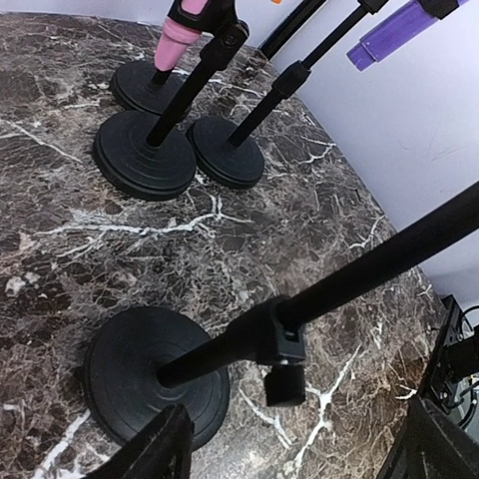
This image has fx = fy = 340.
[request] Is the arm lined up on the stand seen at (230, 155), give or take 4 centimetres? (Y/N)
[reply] N.
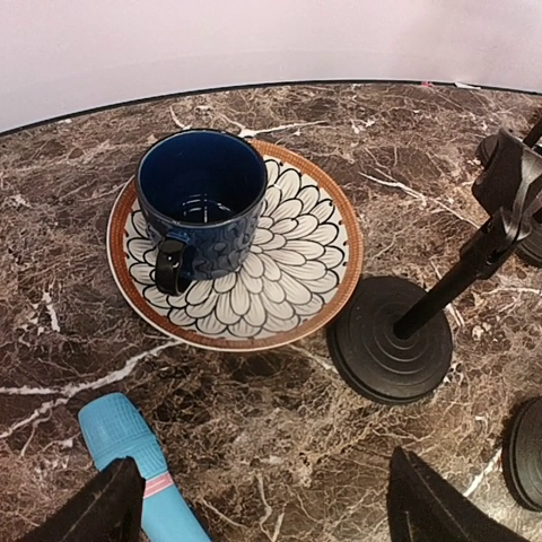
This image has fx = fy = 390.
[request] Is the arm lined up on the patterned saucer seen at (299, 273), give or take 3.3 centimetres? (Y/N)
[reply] N.
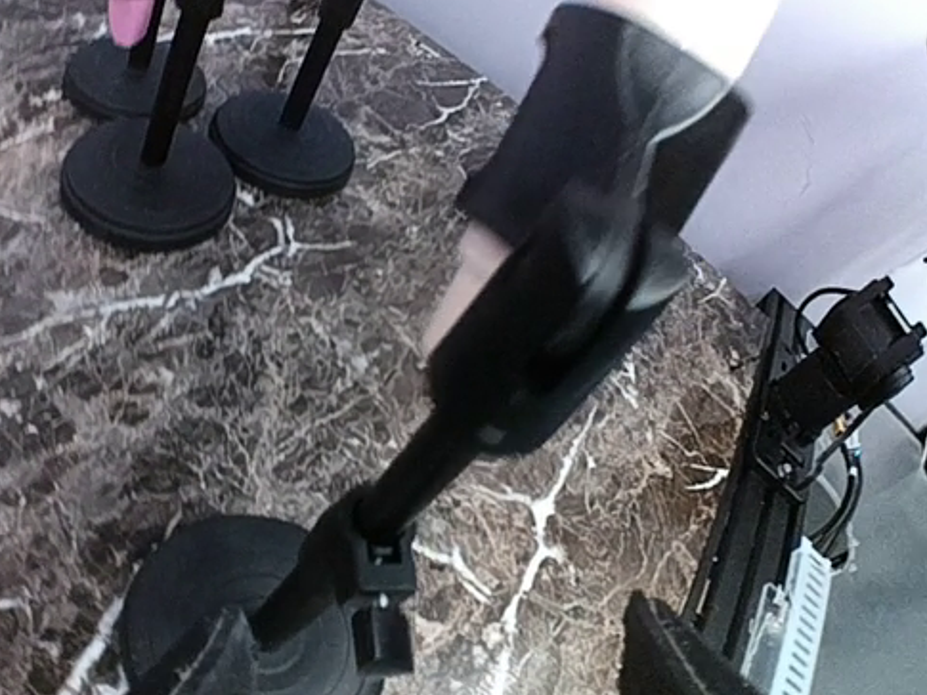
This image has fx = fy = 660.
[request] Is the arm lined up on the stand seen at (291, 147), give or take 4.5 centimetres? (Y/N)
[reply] N.
